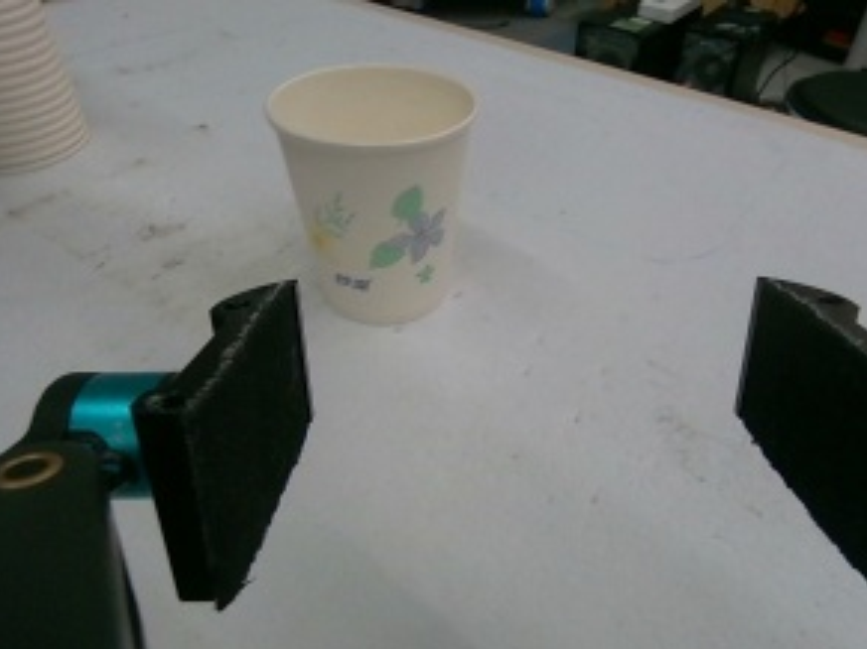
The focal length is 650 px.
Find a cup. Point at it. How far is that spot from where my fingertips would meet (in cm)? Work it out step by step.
Where the fingertips would meet: at (524, 394), depth ≈ 11.2 cm
Cup: at (370, 120), depth ≈ 25.4 cm
Ahead = object depth − fingertip depth = 25.4 − 11.2 = 14.2 cm
Right of the fingertips ≈ -4.9 cm
Down from the fingertips ≈ -9.9 cm
Total distance = √(ahead² + right² + down²) = √(14.2² + (-4.9)² + (-9.9)²) = 18.0 cm
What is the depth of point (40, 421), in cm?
7.9
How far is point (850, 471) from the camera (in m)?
0.085
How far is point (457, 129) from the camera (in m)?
0.210
